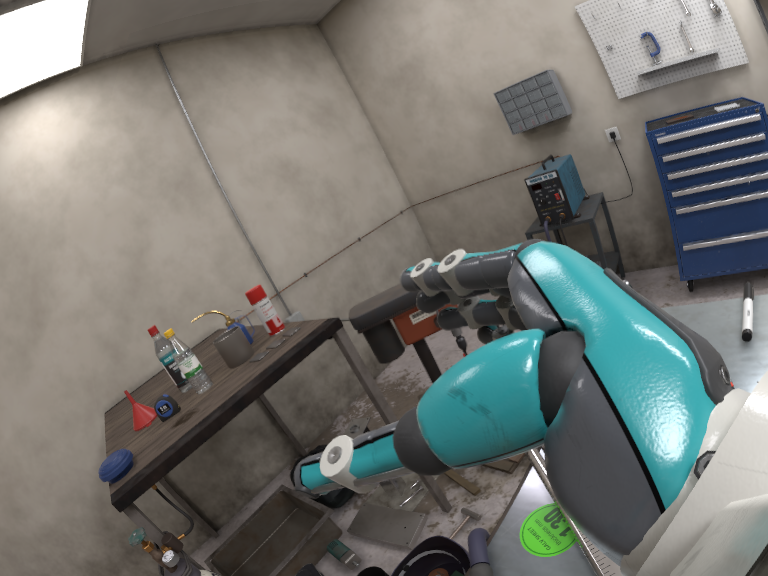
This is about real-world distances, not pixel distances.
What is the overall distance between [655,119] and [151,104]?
300.3cm

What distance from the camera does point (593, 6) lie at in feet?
4.95

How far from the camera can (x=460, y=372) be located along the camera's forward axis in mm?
62

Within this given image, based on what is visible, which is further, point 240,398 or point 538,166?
point 538,166

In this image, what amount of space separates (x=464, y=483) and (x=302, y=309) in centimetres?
145.7

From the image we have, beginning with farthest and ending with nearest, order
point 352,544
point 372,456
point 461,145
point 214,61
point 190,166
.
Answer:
point 461,145, point 214,61, point 190,166, point 352,544, point 372,456

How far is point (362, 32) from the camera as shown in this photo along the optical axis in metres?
2.53

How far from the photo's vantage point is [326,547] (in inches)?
53.89

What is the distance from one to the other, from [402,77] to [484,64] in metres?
0.69

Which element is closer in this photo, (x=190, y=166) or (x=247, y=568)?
(x=247, y=568)

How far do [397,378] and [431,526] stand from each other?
131.2cm

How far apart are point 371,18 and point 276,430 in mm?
3038

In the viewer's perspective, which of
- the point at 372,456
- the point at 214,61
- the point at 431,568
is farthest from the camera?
the point at 214,61

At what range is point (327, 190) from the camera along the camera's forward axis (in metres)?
2.62

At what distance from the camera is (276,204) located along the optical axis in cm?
232.6

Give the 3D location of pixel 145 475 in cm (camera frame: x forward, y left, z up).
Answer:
(66.5, 54.4, -42.8)

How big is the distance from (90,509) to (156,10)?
274.2cm

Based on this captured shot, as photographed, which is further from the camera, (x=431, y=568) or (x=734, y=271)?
(x=734, y=271)

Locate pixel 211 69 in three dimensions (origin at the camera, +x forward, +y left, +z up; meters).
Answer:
(2.054, 1.160, 1.470)

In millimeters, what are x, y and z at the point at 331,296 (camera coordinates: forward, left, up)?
(2537, 356, -58)

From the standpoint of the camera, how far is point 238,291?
2.09m

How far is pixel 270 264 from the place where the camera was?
225.4cm

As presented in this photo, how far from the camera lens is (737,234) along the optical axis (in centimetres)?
131.1
